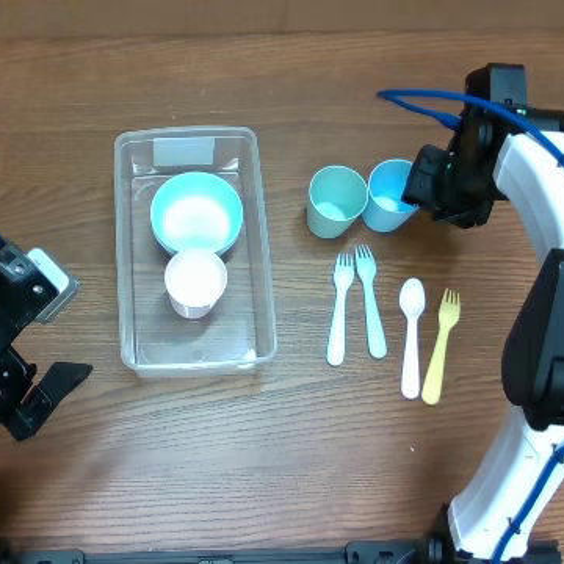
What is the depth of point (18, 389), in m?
0.514
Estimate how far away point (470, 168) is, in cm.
74.7
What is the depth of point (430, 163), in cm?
84.2
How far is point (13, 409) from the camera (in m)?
0.540
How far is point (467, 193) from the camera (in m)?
0.793
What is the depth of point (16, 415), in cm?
54.2
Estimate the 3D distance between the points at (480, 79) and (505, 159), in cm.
15.2
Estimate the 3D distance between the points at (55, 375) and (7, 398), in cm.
3.8
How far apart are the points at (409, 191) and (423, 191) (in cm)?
1.7
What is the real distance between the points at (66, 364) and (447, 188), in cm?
49.5
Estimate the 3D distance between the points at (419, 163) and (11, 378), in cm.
55.7
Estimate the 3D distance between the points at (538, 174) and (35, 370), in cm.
44.0
